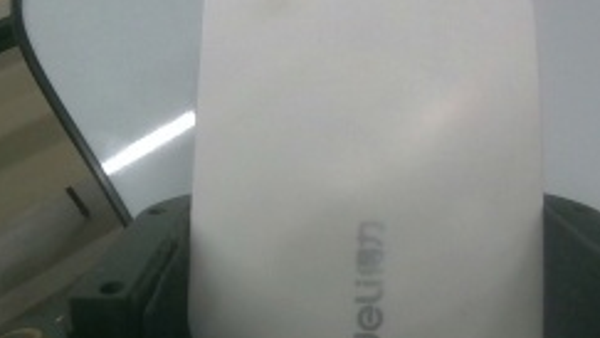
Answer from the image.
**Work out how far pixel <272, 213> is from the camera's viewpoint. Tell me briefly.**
About 89 millimeters from the camera.

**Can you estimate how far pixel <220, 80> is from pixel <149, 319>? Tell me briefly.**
approx 42 millimeters

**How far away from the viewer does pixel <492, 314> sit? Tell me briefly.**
87 millimeters, roughly.

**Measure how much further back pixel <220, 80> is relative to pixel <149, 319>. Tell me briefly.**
Approximately 23 millimeters.

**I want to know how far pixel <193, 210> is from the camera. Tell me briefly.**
About 90 millimeters.

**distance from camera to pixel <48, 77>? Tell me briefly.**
Roughly 160 millimeters from the viewpoint.

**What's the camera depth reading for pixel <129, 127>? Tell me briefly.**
Somewhere near 164 millimeters.

